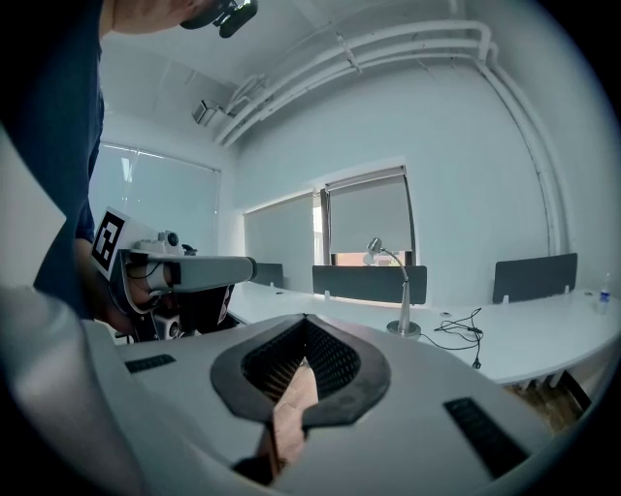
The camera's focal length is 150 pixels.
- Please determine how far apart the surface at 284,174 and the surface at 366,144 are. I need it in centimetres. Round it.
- Around 86 centimetres
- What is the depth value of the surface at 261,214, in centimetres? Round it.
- Around 187 centimetres
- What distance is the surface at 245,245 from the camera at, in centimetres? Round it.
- Around 206 centimetres
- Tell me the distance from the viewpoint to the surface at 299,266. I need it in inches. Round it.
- Around 59 inches
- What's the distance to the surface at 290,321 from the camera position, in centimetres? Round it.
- Around 10 centimetres
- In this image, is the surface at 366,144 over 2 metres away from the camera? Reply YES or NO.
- NO
